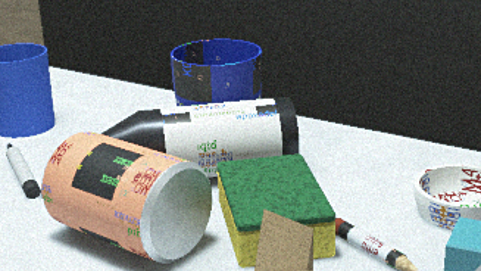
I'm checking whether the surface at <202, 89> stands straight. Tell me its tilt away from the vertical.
2°
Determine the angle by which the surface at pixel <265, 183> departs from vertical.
90°
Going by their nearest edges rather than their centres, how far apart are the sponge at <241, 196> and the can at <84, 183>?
1 cm
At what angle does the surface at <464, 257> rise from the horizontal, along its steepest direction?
89°
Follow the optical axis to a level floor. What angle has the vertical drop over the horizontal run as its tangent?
23°
